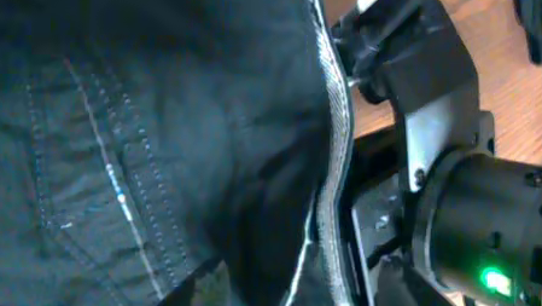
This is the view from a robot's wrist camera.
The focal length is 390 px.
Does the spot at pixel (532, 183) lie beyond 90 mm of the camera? Yes
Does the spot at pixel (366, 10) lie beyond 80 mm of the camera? Yes
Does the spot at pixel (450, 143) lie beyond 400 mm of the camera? No
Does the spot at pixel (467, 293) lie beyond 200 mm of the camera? No
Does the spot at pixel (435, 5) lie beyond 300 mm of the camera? No
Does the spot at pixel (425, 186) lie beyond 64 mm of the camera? Yes
